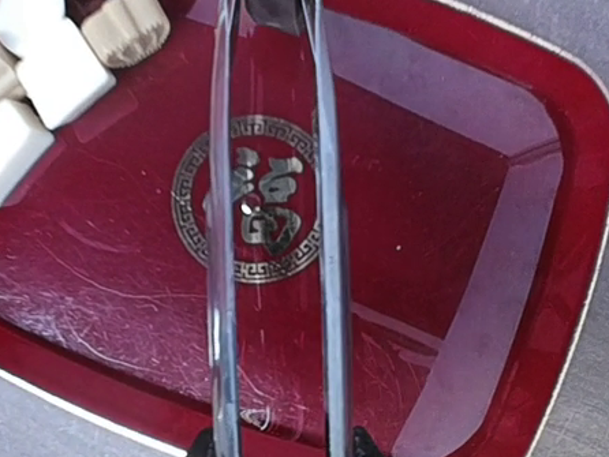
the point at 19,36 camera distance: 12.8 cm
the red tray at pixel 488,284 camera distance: 15.7 cm
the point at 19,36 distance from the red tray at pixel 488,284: 18.6 cm
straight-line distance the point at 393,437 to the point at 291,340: 5.4 cm
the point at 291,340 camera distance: 15.3 cm
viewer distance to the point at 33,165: 14.6 cm
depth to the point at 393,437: 15.5 cm
